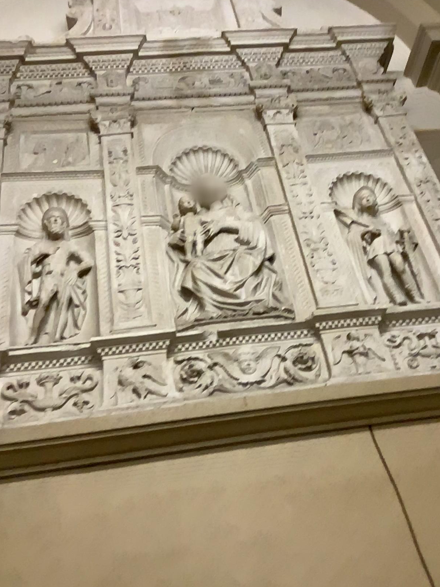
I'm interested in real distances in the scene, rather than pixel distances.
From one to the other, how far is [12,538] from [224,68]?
2.42 m

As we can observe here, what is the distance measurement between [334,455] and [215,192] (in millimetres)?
1292

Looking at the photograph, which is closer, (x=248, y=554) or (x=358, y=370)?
(x=248, y=554)

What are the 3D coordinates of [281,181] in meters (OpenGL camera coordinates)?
(0.28, 0.50, -2.62)

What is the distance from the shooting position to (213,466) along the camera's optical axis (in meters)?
1.81

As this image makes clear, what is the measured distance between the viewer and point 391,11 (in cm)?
369

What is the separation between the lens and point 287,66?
3099 millimetres

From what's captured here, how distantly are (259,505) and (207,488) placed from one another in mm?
163

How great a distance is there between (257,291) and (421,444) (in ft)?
2.66

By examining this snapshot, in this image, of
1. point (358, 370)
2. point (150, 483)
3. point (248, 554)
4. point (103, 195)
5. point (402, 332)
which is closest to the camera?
point (248, 554)

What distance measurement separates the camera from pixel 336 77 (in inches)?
121

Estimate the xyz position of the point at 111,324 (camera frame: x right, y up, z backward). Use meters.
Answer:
(-0.40, -0.11, -2.16)

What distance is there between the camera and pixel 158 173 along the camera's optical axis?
2.67m

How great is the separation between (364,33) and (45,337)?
2356mm

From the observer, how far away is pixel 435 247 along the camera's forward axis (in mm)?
2446

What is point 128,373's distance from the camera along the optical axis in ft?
6.60

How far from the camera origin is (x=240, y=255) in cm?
237

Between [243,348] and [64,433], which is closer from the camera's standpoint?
[64,433]

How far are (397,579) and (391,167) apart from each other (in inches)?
70.9

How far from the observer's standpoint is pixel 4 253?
234cm

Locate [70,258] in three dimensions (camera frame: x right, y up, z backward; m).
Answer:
(-0.60, 0.14, -2.37)

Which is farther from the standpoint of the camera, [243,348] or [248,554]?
[243,348]

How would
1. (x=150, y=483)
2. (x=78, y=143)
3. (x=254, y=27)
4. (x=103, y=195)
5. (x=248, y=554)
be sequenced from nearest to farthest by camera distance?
(x=248, y=554), (x=150, y=483), (x=103, y=195), (x=78, y=143), (x=254, y=27)
